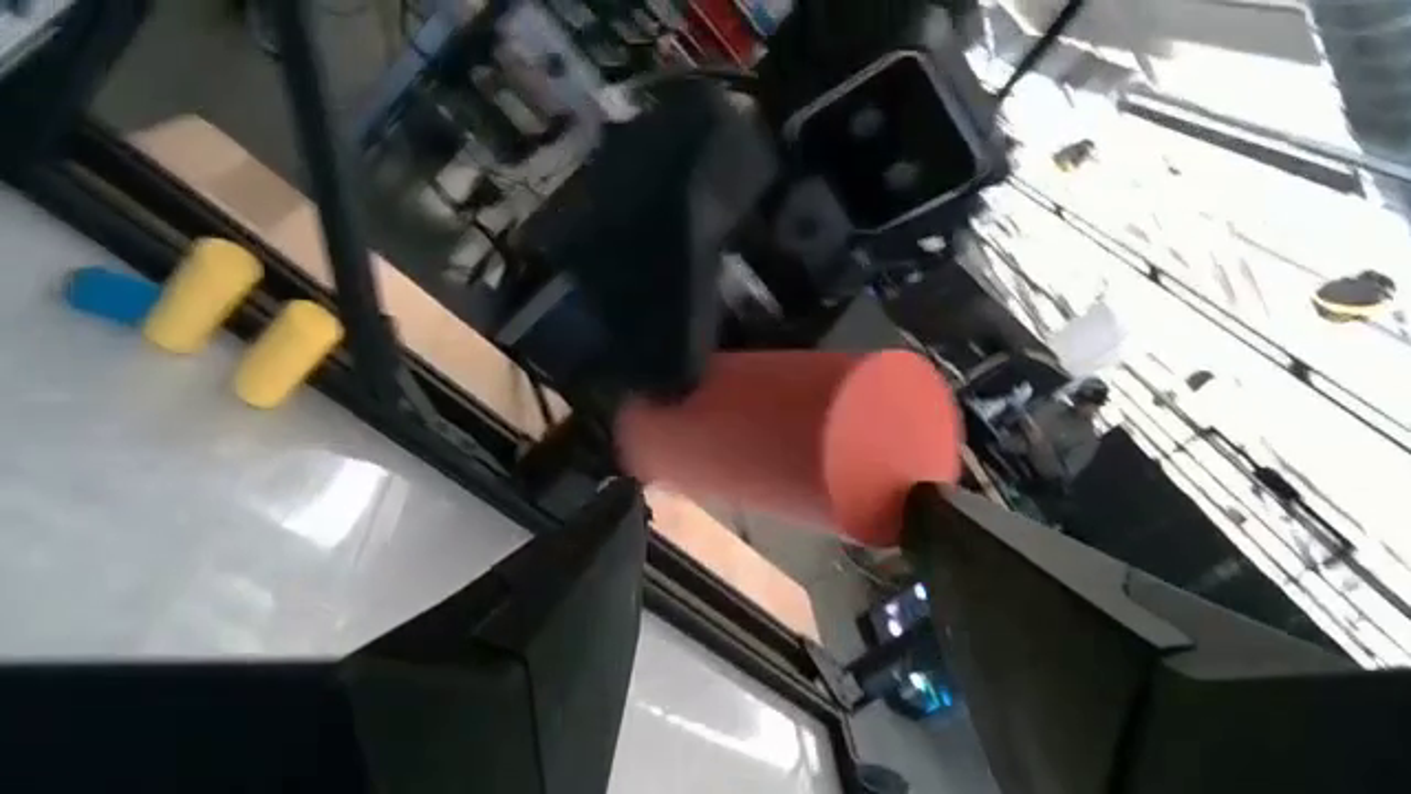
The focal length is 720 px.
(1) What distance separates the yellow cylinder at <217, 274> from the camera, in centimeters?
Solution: 35.9 cm
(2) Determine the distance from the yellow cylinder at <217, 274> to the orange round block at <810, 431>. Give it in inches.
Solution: 14.7 in
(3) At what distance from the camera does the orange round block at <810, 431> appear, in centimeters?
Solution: 10.1 cm
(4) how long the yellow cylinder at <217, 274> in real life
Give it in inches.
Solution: 2.6 in
